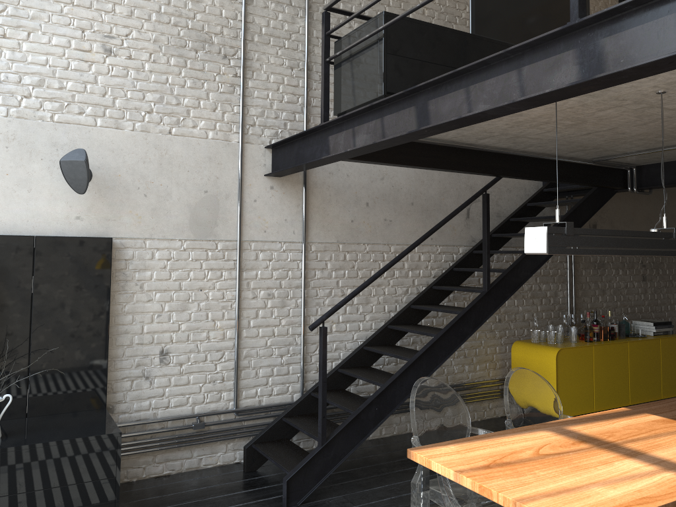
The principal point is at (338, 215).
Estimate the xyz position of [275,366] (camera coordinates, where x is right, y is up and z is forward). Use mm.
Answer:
(-506, -1222, 4741)

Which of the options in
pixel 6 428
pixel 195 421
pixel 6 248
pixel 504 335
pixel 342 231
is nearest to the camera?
pixel 6 428

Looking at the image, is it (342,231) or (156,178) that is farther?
(342,231)

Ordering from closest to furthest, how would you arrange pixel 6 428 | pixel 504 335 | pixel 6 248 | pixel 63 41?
pixel 6 428 → pixel 6 248 → pixel 63 41 → pixel 504 335

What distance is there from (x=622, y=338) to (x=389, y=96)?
441 cm

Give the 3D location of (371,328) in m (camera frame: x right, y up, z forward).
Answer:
(0.30, -1.01, 5.21)

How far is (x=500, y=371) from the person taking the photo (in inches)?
234

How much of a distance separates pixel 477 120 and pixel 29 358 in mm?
3191

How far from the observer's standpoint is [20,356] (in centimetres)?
376

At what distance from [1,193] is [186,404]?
197 centimetres

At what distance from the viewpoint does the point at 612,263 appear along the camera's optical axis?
693 cm

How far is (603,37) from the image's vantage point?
84.8 inches

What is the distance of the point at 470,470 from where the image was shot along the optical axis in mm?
2407

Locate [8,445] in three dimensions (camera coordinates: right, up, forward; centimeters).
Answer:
(-182, -126, 322)

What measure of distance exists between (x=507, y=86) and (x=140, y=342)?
3107mm

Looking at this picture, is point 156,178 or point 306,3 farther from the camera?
point 306,3

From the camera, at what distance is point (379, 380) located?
4.32m

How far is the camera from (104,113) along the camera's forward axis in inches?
165

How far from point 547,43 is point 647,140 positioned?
2400 mm

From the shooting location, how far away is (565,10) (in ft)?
15.5

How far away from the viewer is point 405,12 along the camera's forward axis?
320 cm

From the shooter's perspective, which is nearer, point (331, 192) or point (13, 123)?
point (13, 123)

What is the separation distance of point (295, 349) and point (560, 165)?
274 centimetres
